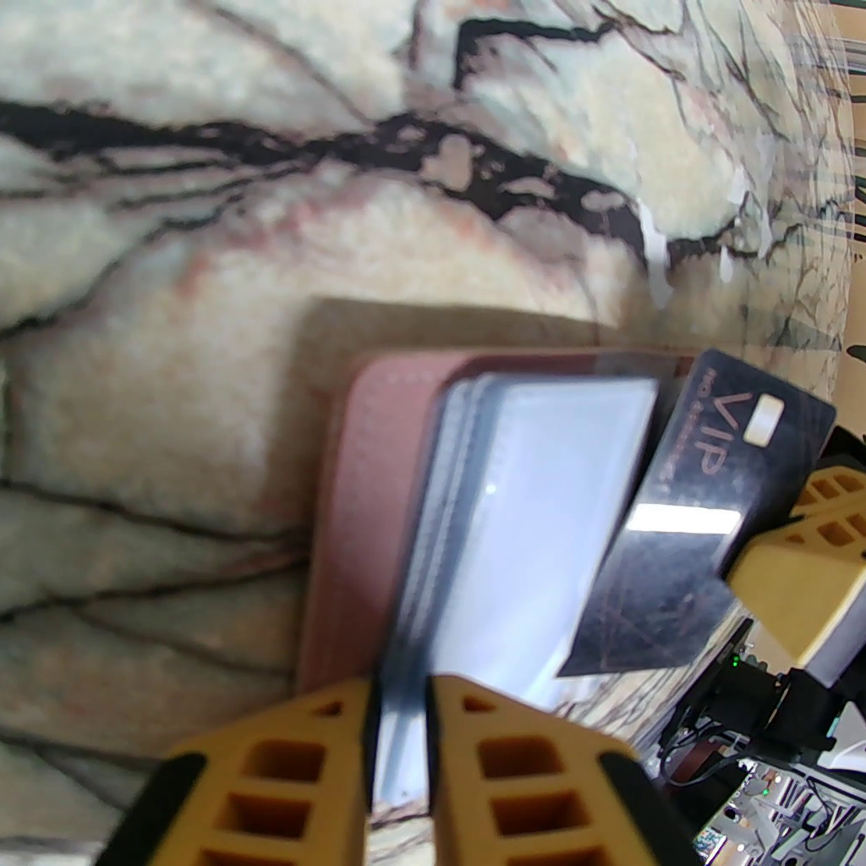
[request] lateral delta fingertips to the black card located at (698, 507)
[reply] right by 0.072m
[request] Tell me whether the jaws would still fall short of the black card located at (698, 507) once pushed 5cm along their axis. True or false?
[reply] false
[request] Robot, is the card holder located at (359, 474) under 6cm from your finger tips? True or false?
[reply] true
